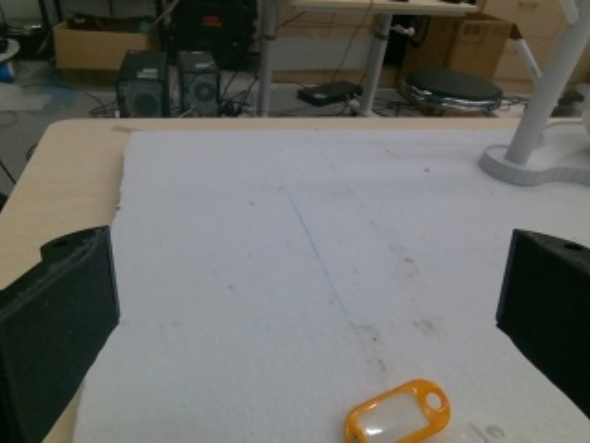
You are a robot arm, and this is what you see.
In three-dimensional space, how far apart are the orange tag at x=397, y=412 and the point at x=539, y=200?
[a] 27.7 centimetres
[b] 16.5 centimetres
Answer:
[a] 27.7 centimetres
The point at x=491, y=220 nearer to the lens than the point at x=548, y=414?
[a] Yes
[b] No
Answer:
[b] No
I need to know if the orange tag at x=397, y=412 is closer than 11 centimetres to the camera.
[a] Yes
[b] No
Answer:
[b] No
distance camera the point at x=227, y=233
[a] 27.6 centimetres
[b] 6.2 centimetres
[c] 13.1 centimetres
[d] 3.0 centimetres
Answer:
[a] 27.6 centimetres
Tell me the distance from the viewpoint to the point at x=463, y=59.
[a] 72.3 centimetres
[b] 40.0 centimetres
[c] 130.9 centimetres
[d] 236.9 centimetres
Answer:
[d] 236.9 centimetres
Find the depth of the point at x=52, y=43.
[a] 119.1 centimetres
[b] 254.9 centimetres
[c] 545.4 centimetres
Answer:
[b] 254.9 centimetres
